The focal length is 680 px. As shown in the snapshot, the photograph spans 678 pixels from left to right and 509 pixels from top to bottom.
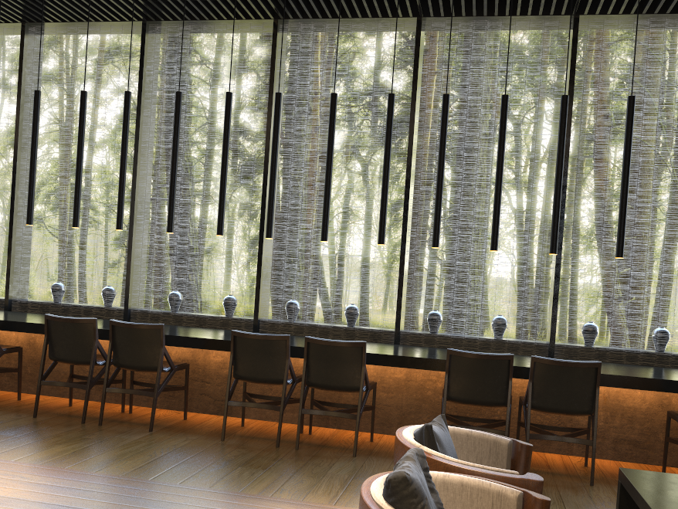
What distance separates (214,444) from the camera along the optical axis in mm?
4885

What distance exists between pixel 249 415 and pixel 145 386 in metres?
0.92

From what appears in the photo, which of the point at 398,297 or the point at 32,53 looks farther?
the point at 32,53

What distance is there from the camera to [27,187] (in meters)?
8.05

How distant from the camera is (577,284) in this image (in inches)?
743

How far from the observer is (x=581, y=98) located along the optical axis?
21.9ft

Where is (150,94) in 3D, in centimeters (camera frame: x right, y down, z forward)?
(-211, -178, 776)

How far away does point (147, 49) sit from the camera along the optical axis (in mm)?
7665

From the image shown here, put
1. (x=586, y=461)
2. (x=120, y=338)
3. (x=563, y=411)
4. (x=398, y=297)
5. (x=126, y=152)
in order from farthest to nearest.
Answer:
(x=398, y=297), (x=126, y=152), (x=120, y=338), (x=586, y=461), (x=563, y=411)

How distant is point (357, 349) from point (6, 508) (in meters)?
2.48

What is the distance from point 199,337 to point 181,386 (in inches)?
17.0

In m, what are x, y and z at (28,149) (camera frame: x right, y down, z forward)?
(-3.55, -1.19, 7.90)

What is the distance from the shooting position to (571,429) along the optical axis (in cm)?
496

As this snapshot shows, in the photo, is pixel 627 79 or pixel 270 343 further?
pixel 627 79

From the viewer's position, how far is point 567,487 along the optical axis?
4381mm

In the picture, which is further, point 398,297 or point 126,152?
point 398,297

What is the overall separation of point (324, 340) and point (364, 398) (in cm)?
55

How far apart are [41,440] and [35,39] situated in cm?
532

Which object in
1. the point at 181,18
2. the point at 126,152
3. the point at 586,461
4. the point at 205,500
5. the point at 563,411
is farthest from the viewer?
the point at 181,18

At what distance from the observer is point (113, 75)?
22.2 meters

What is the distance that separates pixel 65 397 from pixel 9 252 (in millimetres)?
2404

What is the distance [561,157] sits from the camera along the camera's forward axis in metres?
5.48

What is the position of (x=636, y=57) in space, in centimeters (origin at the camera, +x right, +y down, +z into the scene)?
(808, -532, 1894)
